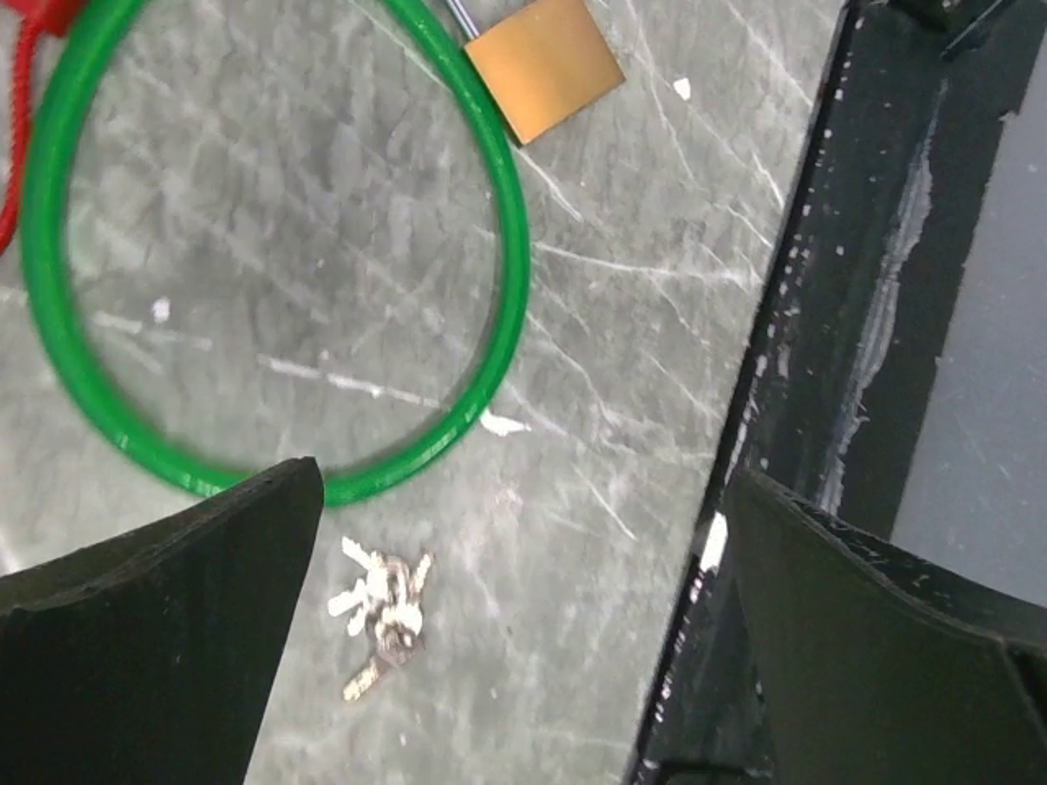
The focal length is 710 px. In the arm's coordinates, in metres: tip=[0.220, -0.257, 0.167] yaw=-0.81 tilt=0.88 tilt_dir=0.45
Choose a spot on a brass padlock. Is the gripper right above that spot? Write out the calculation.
Brass padlock: at (545, 64)
Going straight down, the gripper lands at: (406, 413)
Offset right in the image ≈ 0.054 m
Offset up in the image ≈ 0.145 m
Image right, in the arm's axes = (cos(yaw), sin(yaw)) = (cos(-0.81), sin(-0.81)) = (0.689, -0.724)
Image up, in the arm's axes = (-sin(yaw), cos(yaw)) = (0.724, 0.689)
Move = offset right × image right + offset up × image up = 0.054 × (0.689, -0.724) + 0.145 × (0.724, 0.689) = (0.142, 0.061) m
New position = tip + move = (0.220, -0.257) + (0.142, 0.061) = (0.362, -0.196) m
Length of the move = √(0.142² + 0.061²) = 0.155 m
Lined up (within 0.02 m)? 0.155 ≥ 0.02, so no
